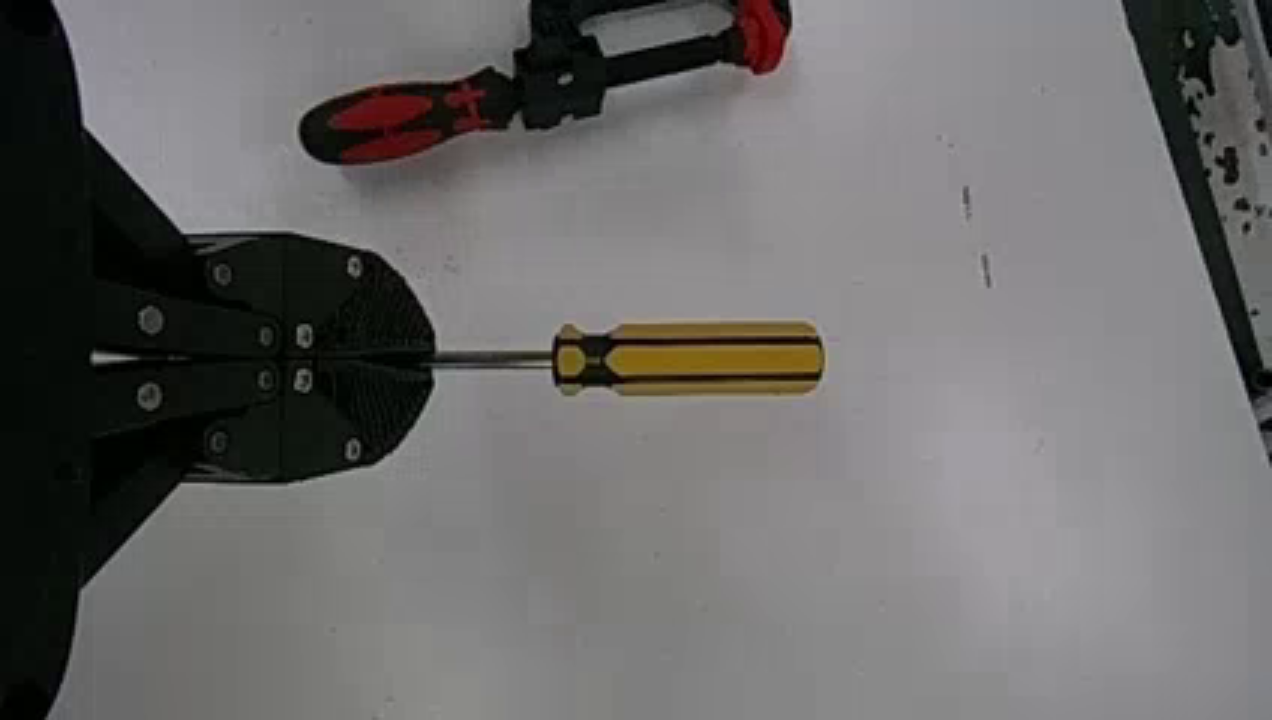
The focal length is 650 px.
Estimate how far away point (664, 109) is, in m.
0.288
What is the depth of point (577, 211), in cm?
27.8
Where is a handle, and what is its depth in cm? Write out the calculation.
Position in the image: (700, 358)
Edges: (553, 360), (823, 360)
Size in pixels = 823 - 553 = 270 px
Actual size ≈ 8.1 cm
Distance = focal length * actual size / size in pixels = 650 * 8.1 / 270 = 19.5 cm
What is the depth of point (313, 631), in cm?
25.3
